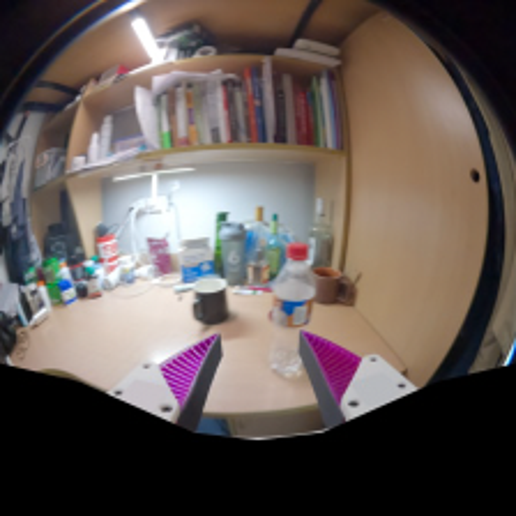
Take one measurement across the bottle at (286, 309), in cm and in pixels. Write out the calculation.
Real size: about 5.7 cm
Endpoints: (273, 308), (310, 311)
Size in the image = sqrt((310 - 273)^2 + (311 - 308)^2) = 37 px
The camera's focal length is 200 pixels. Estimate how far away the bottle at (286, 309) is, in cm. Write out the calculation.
Distance = focal length * real size / size in the image = 200 * 5.7 / 37 = 30.8 cm
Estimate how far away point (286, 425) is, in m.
0.592
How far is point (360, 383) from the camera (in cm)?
7.0
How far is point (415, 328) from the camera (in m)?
0.308
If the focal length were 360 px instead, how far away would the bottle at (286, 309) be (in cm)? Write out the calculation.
Distance = focal length * real size / size in the image = 360 * 5.7 / 37 = 55.5 cm
